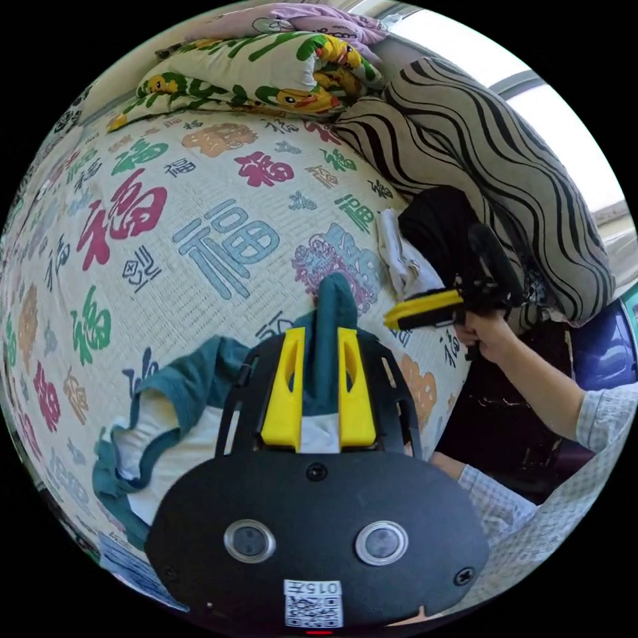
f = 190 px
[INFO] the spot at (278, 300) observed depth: 293 millimetres.
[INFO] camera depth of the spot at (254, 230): 297 millimetres.
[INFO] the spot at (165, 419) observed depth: 191 millimetres.
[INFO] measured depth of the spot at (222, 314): 255 millimetres.
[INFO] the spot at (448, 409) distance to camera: 433 millimetres.
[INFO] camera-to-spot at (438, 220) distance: 383 millimetres.
